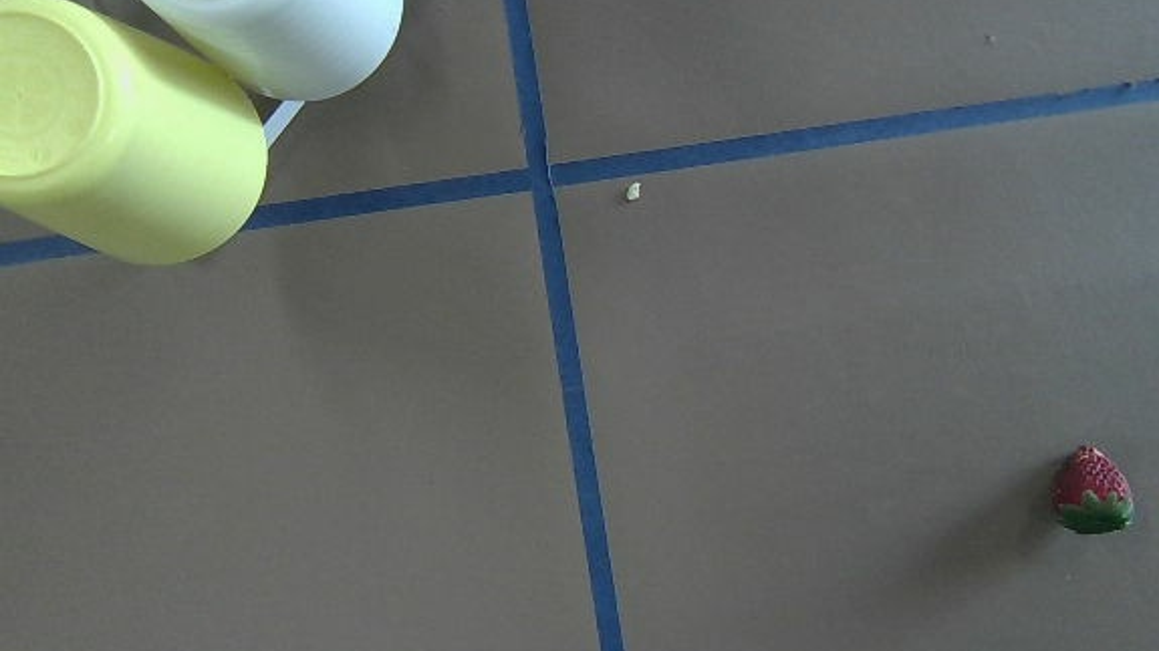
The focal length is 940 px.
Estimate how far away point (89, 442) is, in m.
0.39
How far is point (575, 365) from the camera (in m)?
0.40
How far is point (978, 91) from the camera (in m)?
0.41
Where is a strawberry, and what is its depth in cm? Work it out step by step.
Position in the image: (1091, 488)
Endpoints: (1092, 448), (1092, 533)
Span in the image = 533 − 448 = 85 px
True span ≈ 3.6 cm
Distance = focal length × true span / span in the image = 940 × 3.6 / 85 = 39.8 cm
